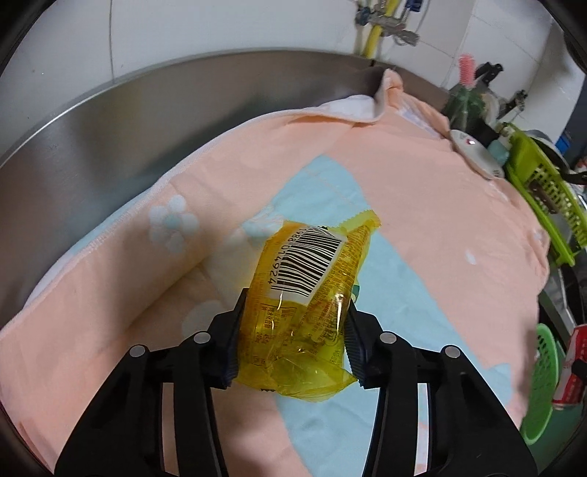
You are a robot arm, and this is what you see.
Operator: From where the camera stands, is the spot at pixel column 221, row 353 or the spot at pixel column 480, row 148 closer?
Robot: The spot at pixel column 221, row 353.
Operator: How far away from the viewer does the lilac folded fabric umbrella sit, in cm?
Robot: This image doesn't seem to have a lilac folded fabric umbrella in it.
Operator: How far back is the spot at pixel column 420, row 138 relative to the spot at pixel column 150, row 288, as seen by the camera, in cm?
Robot: Around 25.4 cm.
Operator: How far is the crumpled yellow plastic wrapper near column 305, row 294 located from the spot at pixel column 481, row 253, in cm?
Robot: Around 27.8 cm.
